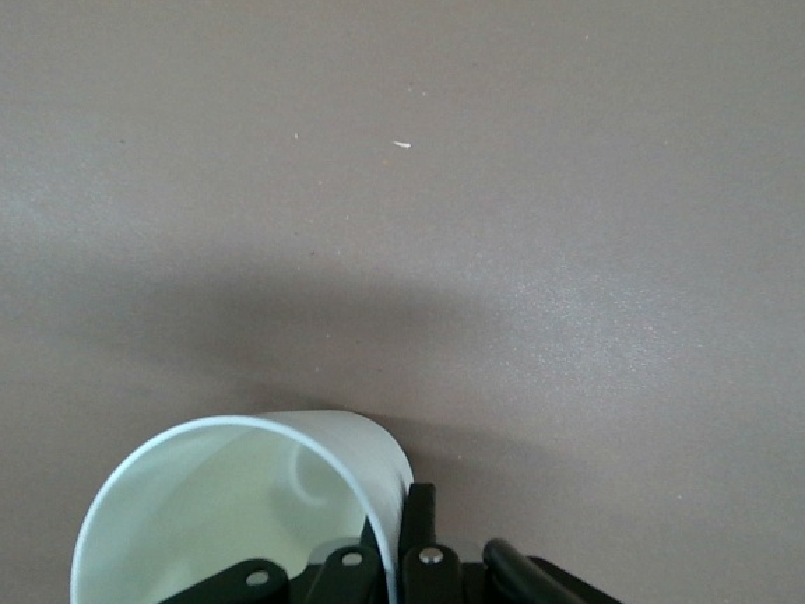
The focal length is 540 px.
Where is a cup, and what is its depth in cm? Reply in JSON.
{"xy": [218, 492], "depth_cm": 16.5}
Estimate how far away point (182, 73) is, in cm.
19.7
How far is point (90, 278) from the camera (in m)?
0.196
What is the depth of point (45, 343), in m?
0.196
